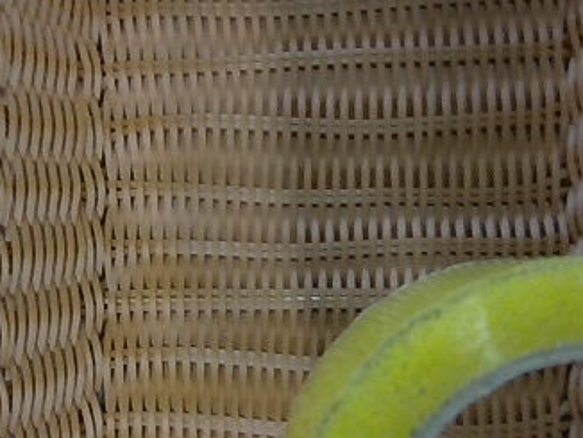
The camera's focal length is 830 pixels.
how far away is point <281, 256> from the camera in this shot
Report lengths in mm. roughly 307mm
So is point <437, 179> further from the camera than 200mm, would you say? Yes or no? yes
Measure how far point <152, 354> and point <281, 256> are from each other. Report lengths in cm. roughly 6.1cm
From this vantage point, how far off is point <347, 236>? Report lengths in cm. roughly 30.6cm
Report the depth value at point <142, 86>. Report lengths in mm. roughly 311mm
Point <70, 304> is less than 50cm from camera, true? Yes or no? yes
